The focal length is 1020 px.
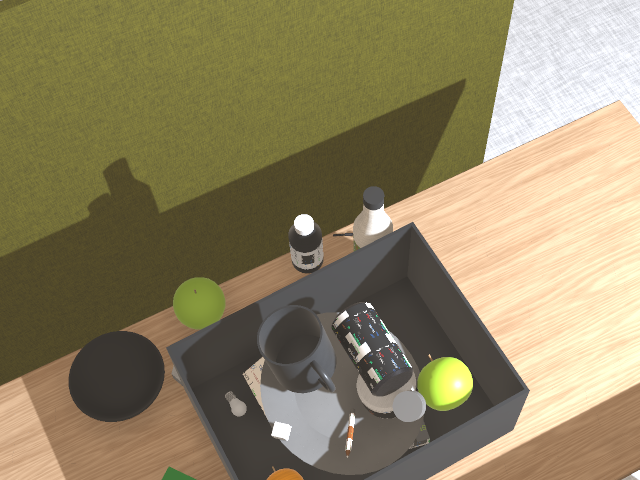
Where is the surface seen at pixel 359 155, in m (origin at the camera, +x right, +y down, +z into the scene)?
(0.086, -0.185, 2.223)

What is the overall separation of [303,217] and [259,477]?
15.49 inches

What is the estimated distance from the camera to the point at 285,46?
179.4cm

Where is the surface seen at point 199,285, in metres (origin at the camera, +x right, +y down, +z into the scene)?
(-0.185, 0.070, 1.561)

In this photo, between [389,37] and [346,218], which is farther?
[346,218]

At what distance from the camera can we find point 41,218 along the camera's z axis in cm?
186.7

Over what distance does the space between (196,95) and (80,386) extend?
554 millimetres

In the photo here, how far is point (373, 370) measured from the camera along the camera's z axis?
137.7cm

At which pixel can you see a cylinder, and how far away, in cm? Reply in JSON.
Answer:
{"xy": [409, 406], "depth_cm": 138.4}

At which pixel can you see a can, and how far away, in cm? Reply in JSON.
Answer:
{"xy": [372, 349], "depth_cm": 138.6}

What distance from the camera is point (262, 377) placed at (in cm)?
143.3

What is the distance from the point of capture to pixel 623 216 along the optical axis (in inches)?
65.92

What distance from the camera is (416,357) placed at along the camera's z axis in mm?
1567

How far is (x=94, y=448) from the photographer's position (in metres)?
1.520

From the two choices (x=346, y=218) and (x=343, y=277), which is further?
(x=346, y=218)

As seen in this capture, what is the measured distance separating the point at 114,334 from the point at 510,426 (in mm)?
616

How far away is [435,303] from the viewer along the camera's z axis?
5.115ft

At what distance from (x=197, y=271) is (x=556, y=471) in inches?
42.00

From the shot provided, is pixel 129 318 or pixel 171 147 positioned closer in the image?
pixel 171 147
